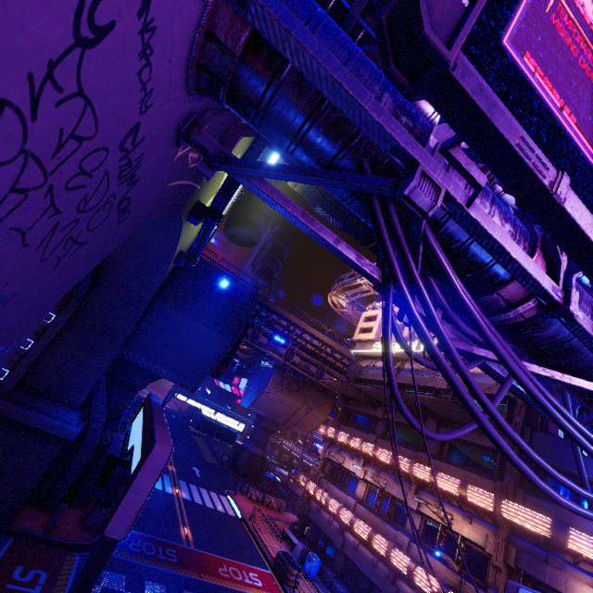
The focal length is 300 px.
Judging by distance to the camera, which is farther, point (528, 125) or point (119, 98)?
point (528, 125)

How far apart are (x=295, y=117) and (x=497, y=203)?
279 cm

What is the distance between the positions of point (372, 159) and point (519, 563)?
18.8 meters

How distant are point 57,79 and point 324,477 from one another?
30.1m

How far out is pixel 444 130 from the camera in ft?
10.2

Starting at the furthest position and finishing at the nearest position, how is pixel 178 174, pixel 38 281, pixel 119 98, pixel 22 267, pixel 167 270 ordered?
1. pixel 167 270
2. pixel 178 174
3. pixel 38 281
4. pixel 22 267
5. pixel 119 98

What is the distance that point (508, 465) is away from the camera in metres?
15.2

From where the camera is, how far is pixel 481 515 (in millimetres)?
15109

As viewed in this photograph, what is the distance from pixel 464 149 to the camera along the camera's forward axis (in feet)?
18.4

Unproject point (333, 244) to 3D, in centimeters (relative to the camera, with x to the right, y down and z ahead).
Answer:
(57, -82, 462)

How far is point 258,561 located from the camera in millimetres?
19422

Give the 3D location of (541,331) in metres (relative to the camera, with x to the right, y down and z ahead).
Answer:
(3.76, 0.53, 4.55)

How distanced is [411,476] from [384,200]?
2034 cm

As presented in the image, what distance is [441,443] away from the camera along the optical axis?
19.2 m

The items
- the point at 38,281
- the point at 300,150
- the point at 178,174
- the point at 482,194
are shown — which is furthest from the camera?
the point at 178,174

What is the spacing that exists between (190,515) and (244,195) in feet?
73.2

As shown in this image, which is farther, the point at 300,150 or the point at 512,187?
the point at 300,150

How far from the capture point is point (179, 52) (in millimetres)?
2621

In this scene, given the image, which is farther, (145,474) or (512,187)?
(145,474)

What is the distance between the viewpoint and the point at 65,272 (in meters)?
3.28

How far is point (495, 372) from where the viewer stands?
6.02 metres

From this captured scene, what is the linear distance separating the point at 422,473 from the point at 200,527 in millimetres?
15022

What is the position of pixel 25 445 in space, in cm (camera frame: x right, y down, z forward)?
(-1150, 631, 1259)
